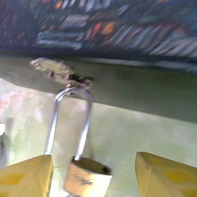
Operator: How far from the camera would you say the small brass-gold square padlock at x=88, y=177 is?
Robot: Approximately 10.9 cm.
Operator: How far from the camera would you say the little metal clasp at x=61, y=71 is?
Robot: Approximately 7.6 cm.
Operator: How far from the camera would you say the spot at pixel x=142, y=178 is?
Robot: Approximately 8.2 cm.
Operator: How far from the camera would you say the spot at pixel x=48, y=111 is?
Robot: Approximately 16.1 cm.
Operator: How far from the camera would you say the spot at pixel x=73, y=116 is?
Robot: Approximately 15.1 cm.
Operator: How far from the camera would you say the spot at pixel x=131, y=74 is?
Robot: Approximately 6.3 cm.
